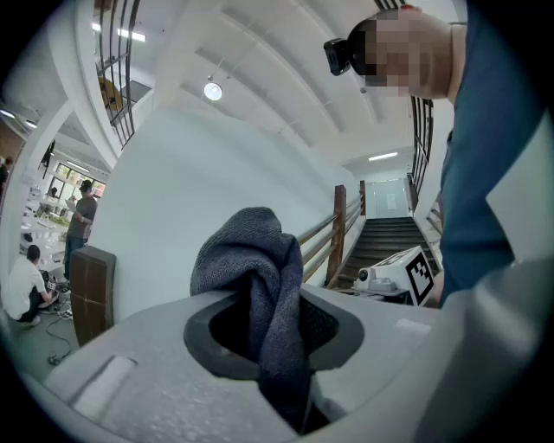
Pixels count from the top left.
Operator: Which object has the greater depth, the cloth at (258, 272) or the point at (213, 221)?
Robot: The point at (213, 221).
Operator: Estimate how far from the lens the point at (183, 227) is.
Robot: 54.5 cm.
Operator: What's the camera's distance to the point at (246, 123)?
Robot: 81.2 cm.
Operator: What's the camera's distance to the point at (197, 130)?
Robot: 57.7 cm.
Operator: How far off is the point at (354, 260) from whoever took this picture?
Robot: 169.0 cm.
